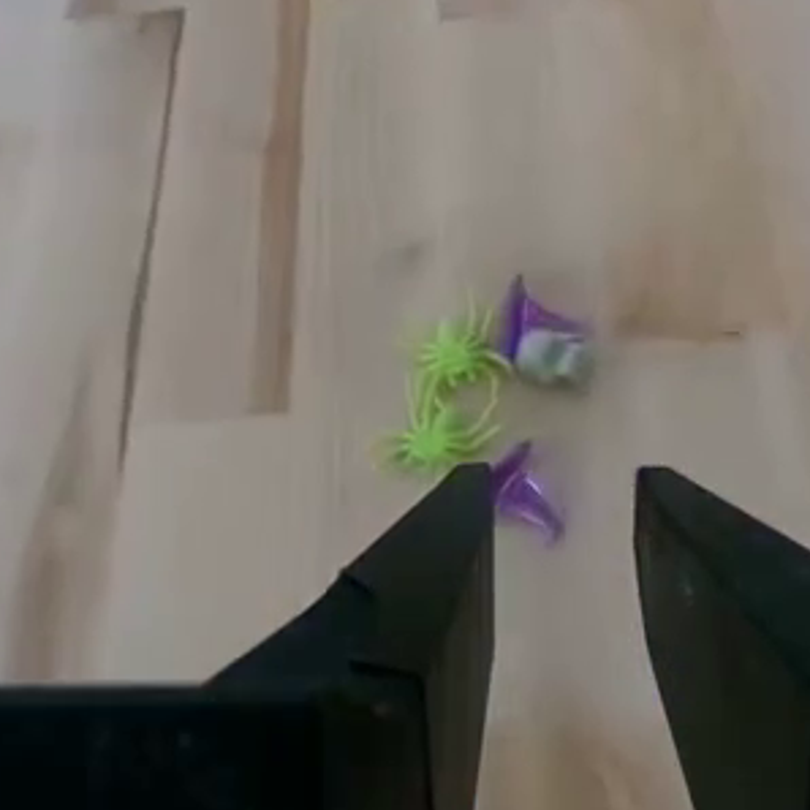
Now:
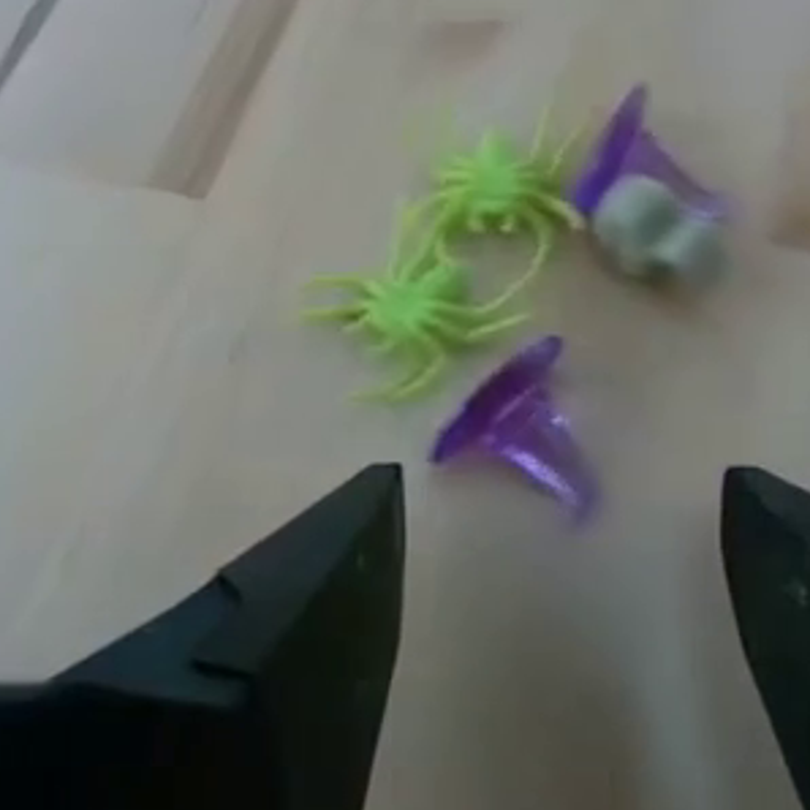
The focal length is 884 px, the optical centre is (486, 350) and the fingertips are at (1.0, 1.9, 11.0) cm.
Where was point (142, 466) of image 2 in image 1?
[316, 576]
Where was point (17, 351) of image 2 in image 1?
[216, 533]
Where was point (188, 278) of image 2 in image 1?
[299, 461]
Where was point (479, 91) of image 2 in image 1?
[424, 292]
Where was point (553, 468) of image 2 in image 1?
[537, 513]
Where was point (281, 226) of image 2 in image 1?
[341, 415]
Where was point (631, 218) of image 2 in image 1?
[538, 355]
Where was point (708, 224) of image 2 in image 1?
[579, 345]
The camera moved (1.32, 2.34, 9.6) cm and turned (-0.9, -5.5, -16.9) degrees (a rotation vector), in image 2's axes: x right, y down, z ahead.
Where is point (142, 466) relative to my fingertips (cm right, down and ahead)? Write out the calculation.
Match in image 1: (316, 576)
Lens distortion: small
Corrected for the turn = (316, 576) rotated by (0.9, 5.5, 16.9) degrees = (347, 512)
Parallax in x = 347 - 142 = 205 px
Pixels from centre = 347 - 486 = -139 px
Depth = (focal length × move right - pixels from centre × move ahead) / parallax = (884 × 1.32 - (-139) × 9.6) / 205 = (1166.88 - (-1334.4)) / 205 = 2501.28 / 205 = 12.2 cm
Right of the camera = (x - centre x) × depth / focal length = (142 - 486) × 12.2 / 884 = -4.7 cm
Down from the camera = (y - centre y) × depth / focal length = (466 - 350) × 12.2 / 884 = 1.6 cm
From the fingertips = (right, down, depth) - fingertips = (-4.7, 1.6, 12.2) - (1.0, 1.9, 11.0) = (-5.7, -0.3, 1.2) cm
Would closing now pinch that exact spot? no
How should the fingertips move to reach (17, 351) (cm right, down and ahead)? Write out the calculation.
Match in image 1: (216, 533)
Lens distortion: small
Corrected for the turn = (216, 533) rotated by (0.9, 5.5, 16.9) degrees = (268, 443)
Parallax in x = 268 - 17 = 251 px
Pixels from centre = 268 - 486 = -218 px
Depth = (focal length × move right - pixels from centre × move ahead) / parallax = (884 × 1.32 - (-218) × 9.6) / 251 = (1166.88 - (-2092.8)) / 251 = 3259.68 / 251 = 13.0 cm
Right of the camera = (x - centre x) × depth / focal length = (17 - 486) × 13.0 / 884 = -6.9 cm
Down from the camera = (y - centre y) × depth / focal length = (351 - 350) × 13.0 / 884 = 0.0 cm
From the fingertips = (right, down, depth) - fingertips = (-6.9, 0.0, 13.0) - (1.0, 1.9, 11.0) = (-7.9, -1.9, 2.0) cm
Would closing now pinch that exact spot? no
